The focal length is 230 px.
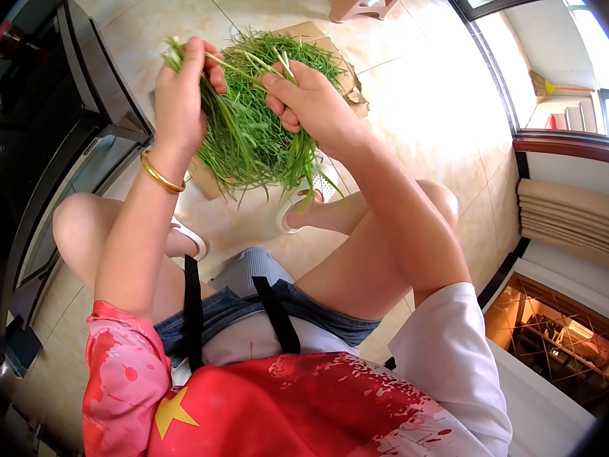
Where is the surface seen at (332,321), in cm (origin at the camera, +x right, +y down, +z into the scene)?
(5.0, 16.4, 38.6)

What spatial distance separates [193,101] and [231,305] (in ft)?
1.120

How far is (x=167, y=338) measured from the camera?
28.6 centimetres

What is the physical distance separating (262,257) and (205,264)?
19.5cm

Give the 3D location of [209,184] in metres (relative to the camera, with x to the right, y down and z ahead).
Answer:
(-0.279, -0.129, 0.641)

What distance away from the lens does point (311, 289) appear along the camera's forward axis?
1.381 feet

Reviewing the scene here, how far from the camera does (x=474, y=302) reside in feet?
0.721

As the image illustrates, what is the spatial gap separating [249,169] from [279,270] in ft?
1.014

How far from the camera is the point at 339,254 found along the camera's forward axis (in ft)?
1.347

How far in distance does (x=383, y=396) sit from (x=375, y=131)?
78.4 centimetres

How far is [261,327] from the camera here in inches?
13.41

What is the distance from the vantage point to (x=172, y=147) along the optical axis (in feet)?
0.613

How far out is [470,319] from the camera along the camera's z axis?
0.649 feet

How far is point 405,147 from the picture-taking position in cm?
78.6

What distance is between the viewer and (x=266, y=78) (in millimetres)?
204

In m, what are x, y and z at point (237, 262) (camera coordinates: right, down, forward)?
(-0.210, 0.106, 0.705)

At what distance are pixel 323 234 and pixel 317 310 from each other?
16.48 inches

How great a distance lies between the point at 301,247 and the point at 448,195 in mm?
542
